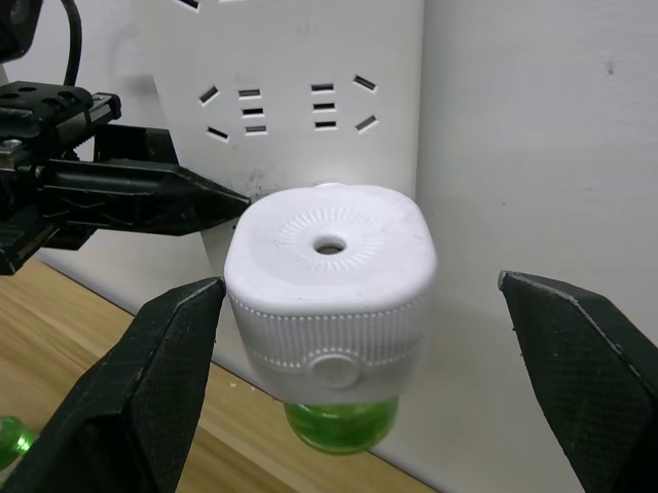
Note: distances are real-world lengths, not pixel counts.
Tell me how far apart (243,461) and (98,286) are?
293mm

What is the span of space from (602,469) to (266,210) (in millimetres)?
98

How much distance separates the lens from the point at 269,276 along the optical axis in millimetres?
97

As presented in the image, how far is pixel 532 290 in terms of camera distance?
90 mm

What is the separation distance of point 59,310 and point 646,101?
0.55m

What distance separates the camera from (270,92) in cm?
13.0

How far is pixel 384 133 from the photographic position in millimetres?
140

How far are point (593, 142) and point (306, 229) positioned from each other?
0.348 ft

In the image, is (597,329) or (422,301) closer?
(597,329)

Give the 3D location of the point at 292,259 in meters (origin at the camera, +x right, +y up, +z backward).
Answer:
(-0.009, -0.003, -0.102)

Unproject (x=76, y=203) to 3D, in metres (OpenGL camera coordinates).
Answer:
(-0.091, 0.016, -0.143)

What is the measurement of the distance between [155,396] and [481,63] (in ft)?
0.47

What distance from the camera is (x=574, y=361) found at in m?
0.07

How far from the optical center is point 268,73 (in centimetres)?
12.7

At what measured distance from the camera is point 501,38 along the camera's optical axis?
13.4 cm

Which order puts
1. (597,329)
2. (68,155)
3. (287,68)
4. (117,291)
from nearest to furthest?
(597,329)
(287,68)
(68,155)
(117,291)

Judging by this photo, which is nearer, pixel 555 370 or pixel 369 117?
pixel 555 370

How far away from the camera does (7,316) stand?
0.46 meters

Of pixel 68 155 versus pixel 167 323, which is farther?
pixel 68 155

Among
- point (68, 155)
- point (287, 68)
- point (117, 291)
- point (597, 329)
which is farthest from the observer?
point (117, 291)

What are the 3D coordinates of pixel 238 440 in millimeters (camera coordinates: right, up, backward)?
(-78, -165, -341)

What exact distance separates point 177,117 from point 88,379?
3.93 inches

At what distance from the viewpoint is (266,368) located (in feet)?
0.33
